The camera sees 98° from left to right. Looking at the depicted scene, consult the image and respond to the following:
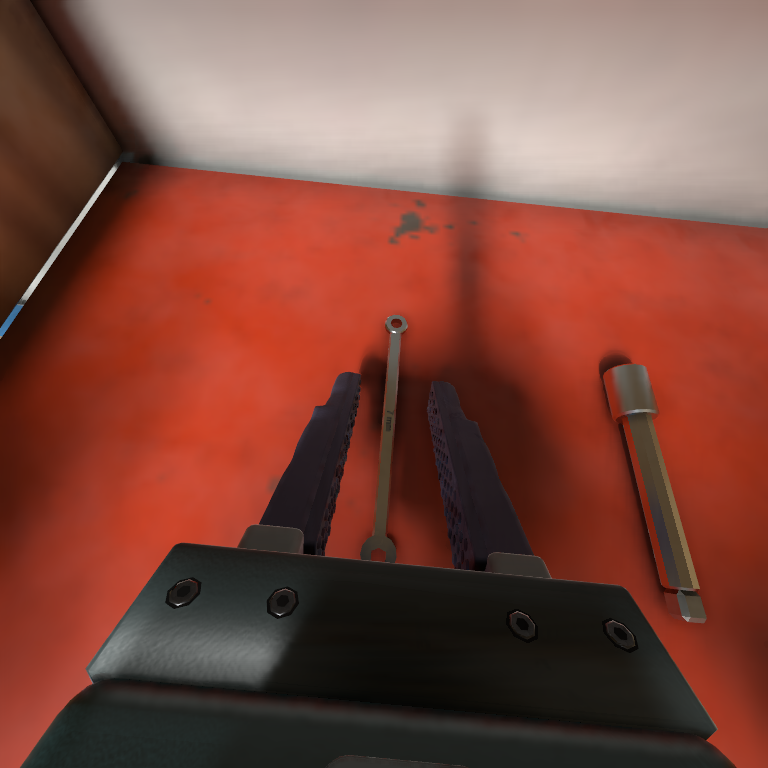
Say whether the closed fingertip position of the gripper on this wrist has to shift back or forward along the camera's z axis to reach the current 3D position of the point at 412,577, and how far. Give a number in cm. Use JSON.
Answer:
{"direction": "back", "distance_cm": 11.1}

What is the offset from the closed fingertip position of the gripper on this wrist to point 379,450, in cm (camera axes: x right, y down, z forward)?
(-0.8, 3.2, 1.5)

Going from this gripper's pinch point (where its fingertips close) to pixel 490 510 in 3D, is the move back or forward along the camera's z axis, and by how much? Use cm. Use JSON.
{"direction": "back", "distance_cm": 8.2}

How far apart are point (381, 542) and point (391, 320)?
0.425 ft

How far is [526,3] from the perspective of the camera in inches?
7.31

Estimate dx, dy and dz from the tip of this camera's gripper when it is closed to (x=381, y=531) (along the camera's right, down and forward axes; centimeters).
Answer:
(-0.7, 6.8, -0.6)

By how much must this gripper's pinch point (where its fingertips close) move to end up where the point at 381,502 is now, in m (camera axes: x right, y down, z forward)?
(-0.007, 0.056, 0.000)

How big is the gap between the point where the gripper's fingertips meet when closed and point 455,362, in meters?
0.060

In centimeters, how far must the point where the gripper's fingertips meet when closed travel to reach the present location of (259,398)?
8.1

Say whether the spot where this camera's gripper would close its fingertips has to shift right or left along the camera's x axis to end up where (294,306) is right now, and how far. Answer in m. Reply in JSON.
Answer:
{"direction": "left", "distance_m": 0.065}

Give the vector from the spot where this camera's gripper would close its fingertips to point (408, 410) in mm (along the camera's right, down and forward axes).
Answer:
(9, 11, 26)

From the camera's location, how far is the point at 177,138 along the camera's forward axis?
265mm

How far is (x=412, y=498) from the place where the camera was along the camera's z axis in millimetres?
173

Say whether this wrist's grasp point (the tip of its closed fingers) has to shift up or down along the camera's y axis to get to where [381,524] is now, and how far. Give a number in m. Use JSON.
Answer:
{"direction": "down", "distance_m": 0.065}

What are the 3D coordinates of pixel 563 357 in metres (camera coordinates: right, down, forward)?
(0.116, -0.017, 0.216)

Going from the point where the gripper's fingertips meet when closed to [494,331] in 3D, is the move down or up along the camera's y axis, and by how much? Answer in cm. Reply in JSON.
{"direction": "up", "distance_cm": 3.9}

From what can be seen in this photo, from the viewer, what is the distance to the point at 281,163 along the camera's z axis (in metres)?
0.277

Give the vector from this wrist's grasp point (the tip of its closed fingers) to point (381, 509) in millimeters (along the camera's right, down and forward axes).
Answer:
(-7, 59, -2)
